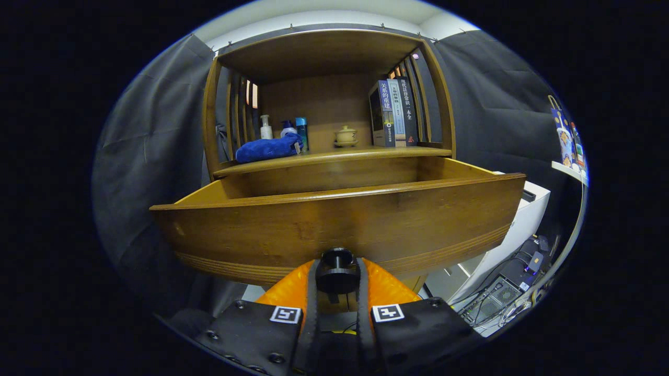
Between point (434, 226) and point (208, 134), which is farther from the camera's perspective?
point (208, 134)

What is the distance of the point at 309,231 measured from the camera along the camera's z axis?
0.489ft

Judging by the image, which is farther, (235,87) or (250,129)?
(250,129)

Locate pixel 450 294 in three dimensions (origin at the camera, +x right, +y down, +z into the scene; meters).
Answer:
(0.466, 0.479, 0.481)

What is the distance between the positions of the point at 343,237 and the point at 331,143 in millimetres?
641

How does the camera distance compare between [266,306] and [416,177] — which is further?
[416,177]

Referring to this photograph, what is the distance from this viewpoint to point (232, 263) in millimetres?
167

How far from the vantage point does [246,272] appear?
171 mm

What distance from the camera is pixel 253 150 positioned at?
1.465ft

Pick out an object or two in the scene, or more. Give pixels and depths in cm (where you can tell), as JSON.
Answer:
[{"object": "crosswise drawer", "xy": [339, 224], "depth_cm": 14.7}, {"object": "countertop", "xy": [335, 155], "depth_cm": 35.8}, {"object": "blue cloth", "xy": [268, 148], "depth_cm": 44.7}, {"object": "drawer knob", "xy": [337, 267]}]

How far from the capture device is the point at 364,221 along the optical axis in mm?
147

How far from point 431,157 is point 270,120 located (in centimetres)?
66.4

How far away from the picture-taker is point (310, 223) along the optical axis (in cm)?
14.6

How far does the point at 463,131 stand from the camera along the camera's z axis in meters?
0.978

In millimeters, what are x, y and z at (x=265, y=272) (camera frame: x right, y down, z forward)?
(-87, 106, 170)

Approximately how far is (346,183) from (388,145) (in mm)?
201

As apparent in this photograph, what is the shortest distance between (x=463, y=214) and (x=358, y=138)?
2.105 ft

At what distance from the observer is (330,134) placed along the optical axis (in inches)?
27.55
